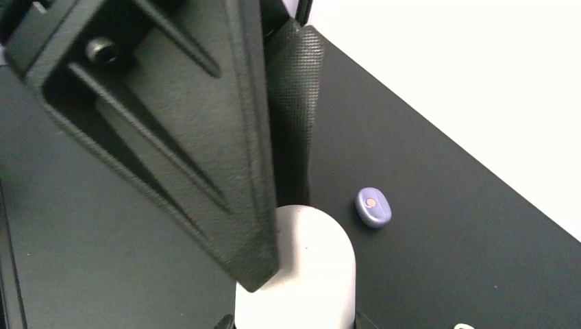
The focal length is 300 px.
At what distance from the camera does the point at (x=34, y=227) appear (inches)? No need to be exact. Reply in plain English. Depth: 13 inches.
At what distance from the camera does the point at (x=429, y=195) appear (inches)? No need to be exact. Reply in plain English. Depth: 20 inches.
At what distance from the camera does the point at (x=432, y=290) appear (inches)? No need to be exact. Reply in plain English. Depth: 15 inches.
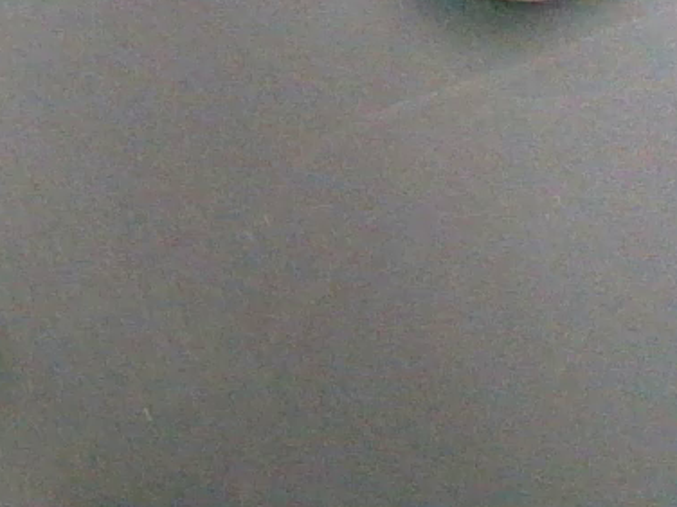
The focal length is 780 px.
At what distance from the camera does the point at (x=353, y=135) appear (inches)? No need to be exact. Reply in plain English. Depth: 6 inches.
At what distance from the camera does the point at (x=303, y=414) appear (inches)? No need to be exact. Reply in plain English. Depth: 5 inches.
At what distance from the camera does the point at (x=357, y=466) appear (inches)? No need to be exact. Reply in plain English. Depth: 5 inches.
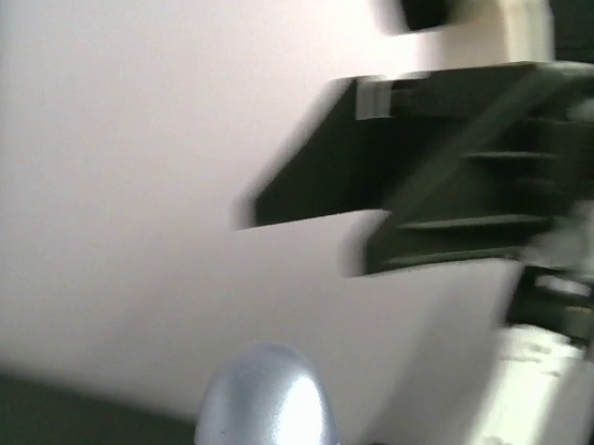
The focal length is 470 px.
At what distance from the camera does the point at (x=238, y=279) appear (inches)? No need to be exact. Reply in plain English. Depth: 28 inches.
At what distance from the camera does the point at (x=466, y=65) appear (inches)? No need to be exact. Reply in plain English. Depth: 8 inches.
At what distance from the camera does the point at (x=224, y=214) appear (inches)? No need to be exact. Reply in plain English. Depth: 28 inches.
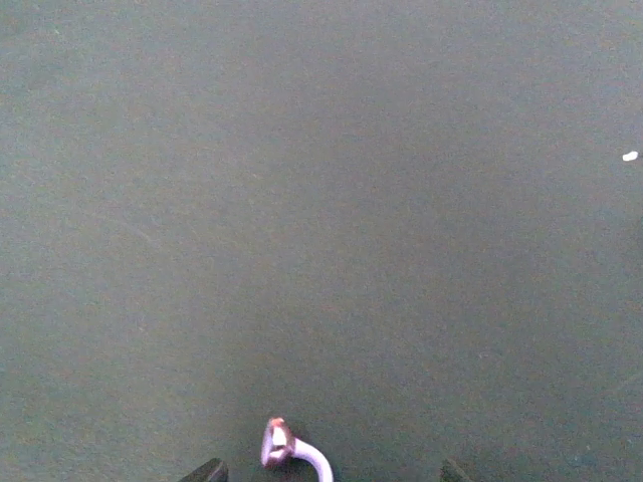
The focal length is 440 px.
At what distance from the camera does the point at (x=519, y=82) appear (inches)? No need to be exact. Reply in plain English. Depth: 7 inches.
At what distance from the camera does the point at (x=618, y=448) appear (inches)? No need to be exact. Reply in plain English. Depth: 5 inches.
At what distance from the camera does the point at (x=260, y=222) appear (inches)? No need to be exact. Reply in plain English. Depth: 6 inches.
